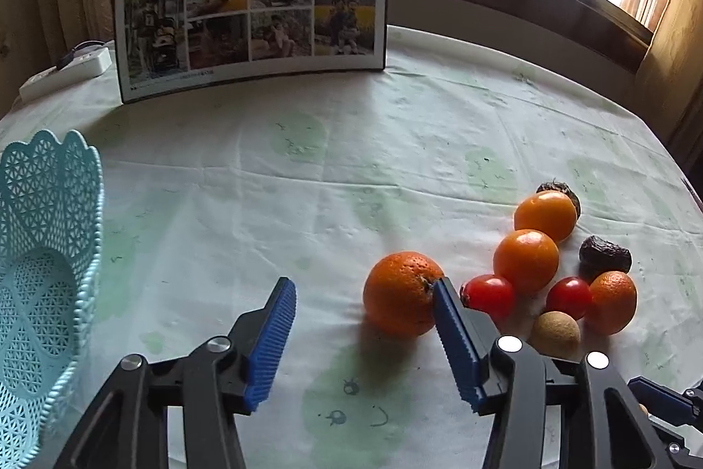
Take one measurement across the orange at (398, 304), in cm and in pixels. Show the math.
Physical size ≈ 3.8 cm
Edges: (393, 335), (409, 251)
Size in the image = √((409 − 393)² + (335 − 251)²) = 86 px
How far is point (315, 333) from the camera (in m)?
0.135
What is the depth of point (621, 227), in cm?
21.4
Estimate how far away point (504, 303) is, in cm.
13.7
